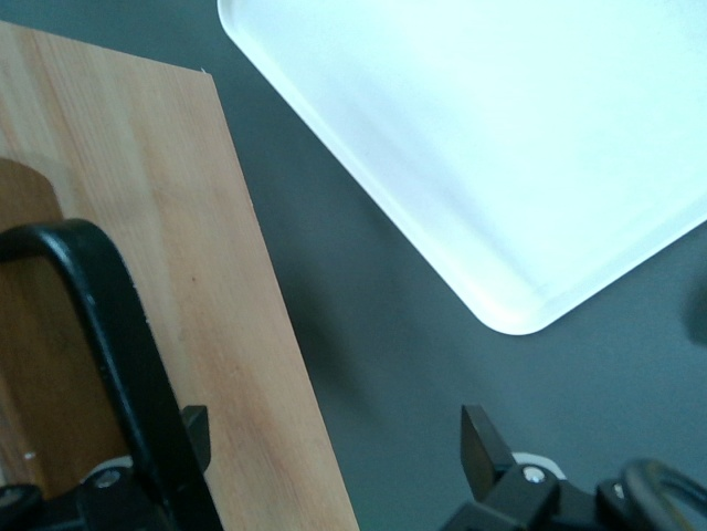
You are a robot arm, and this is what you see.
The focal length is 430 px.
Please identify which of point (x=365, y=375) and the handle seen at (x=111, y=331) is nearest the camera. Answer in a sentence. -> The handle seen at (x=111, y=331) is in front.
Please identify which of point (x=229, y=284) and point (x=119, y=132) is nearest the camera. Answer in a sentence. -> Point (x=119, y=132) is in front.
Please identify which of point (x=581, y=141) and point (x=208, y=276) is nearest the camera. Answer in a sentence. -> Point (x=208, y=276) is in front.
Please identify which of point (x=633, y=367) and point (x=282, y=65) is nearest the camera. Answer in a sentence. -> Point (x=633, y=367) is in front.
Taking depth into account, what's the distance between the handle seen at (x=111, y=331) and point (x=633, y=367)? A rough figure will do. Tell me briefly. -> ~326 mm
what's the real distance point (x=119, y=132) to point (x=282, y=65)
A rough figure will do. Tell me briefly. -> About 227 mm, straight-line.
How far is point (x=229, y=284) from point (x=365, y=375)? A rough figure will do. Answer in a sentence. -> I get 239 mm.
